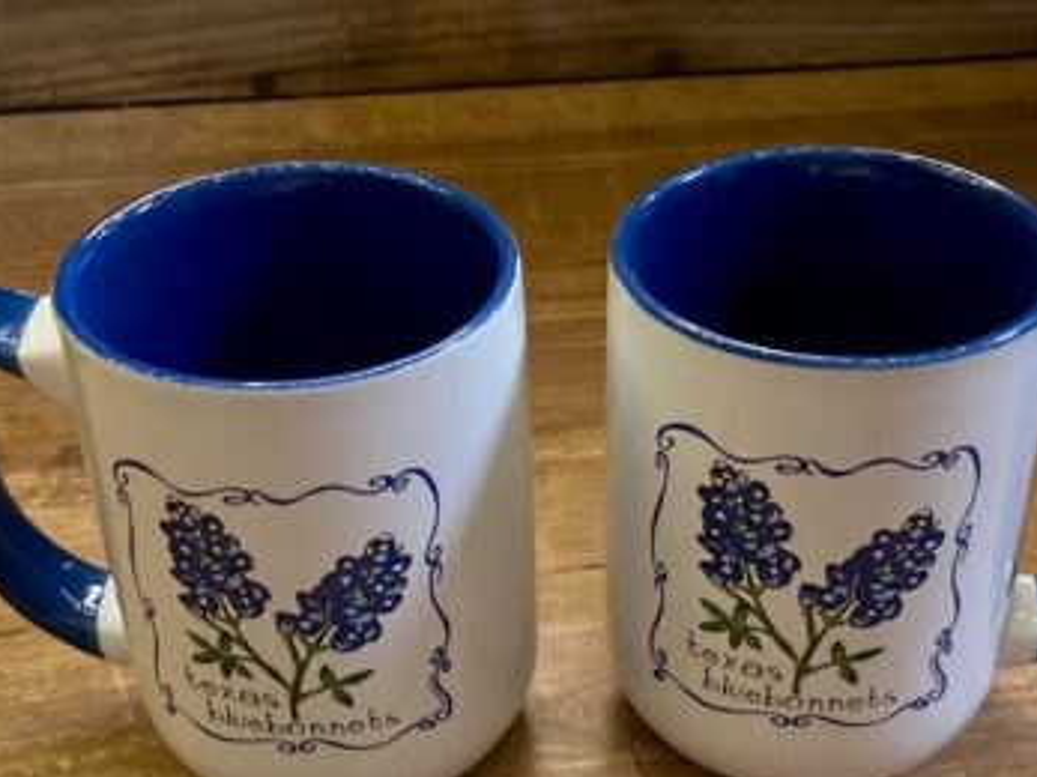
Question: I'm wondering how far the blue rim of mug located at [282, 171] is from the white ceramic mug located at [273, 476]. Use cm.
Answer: approx 8.2 cm

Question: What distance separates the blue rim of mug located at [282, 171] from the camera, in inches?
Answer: Roughly 21.6 in from the viewpoint.

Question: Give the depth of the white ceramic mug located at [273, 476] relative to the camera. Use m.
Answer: The white ceramic mug located at [273, 476] sits about 0.494 m away.

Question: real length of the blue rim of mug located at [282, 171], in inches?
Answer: Somewhere around 3.4 in.

